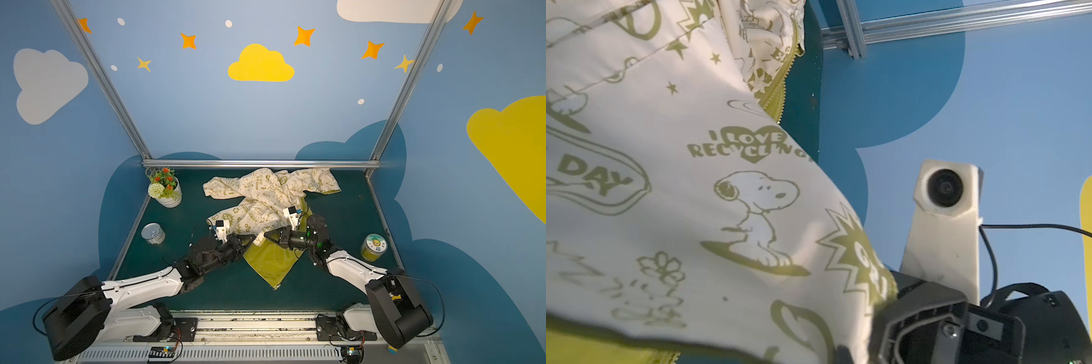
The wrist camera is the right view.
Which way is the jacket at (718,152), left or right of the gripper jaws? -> Left
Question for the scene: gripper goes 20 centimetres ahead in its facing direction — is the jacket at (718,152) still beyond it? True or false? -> False
